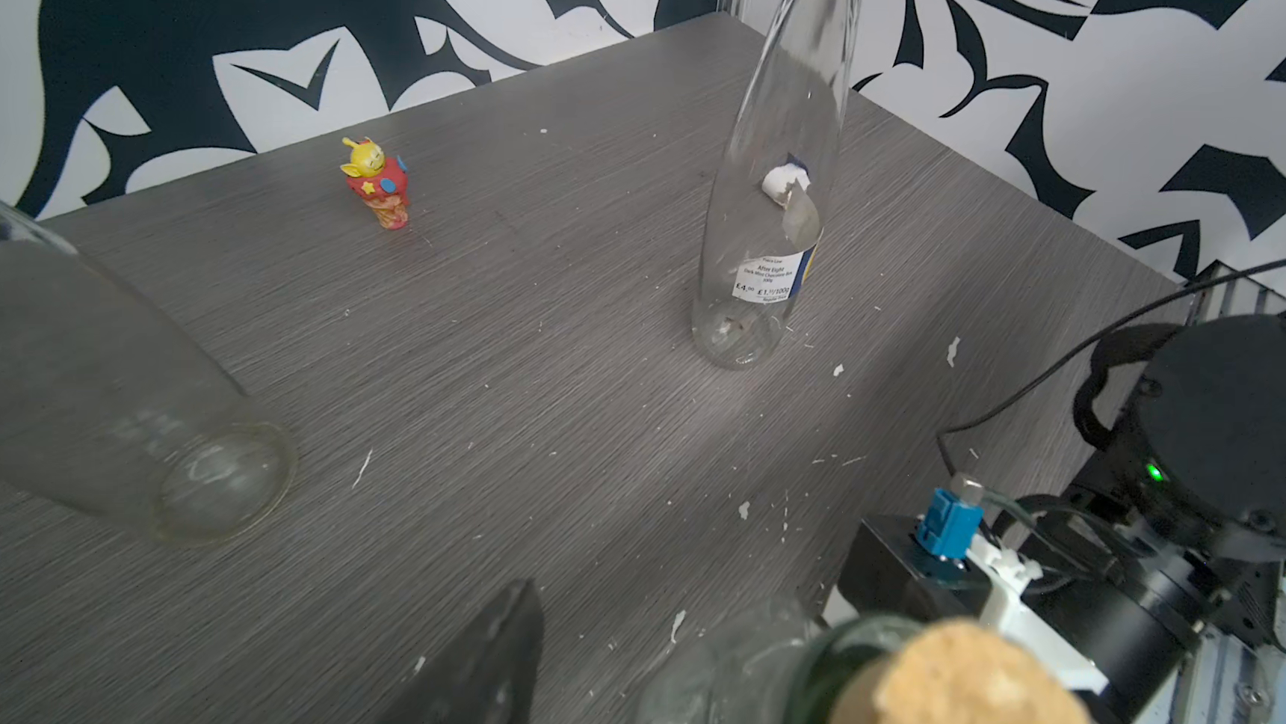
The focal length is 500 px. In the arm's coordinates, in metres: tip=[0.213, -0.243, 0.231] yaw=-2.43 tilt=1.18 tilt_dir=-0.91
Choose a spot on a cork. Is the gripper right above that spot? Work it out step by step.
Cork: pixel (968, 704)
Going straight down, the gripper lands at: (658, 722)
Error right in the picture ≈ 0.034 m
Error up in the picture ≈ -0.016 m (measured in the arm's xy plane; from this camera angle, the point appears above the landing spot)
Picture right, in the arm's axes = (cos(yaw), sin(yaw)) = (cos(-2.43), sin(-2.43)) = (-0.757, -0.653)
Picture up, in the arm's axes = (-sin(yaw), cos(yaw)) = (0.653, -0.757)
Move = error right · picture right + error up · picture up = 0.034 · (-0.757, -0.653) + (-0.016) · (0.653, -0.757) = (-0.036, -0.010) m
Target = tip + move = (0.213, -0.243) + (-0.036, -0.010) = (0.177, -0.253) m
Distance to move = √((-0.036)² + (-0.010)²) = 0.037 m
Lined up (within 0.02 m)? 0.037 ≥ 0.02, so no
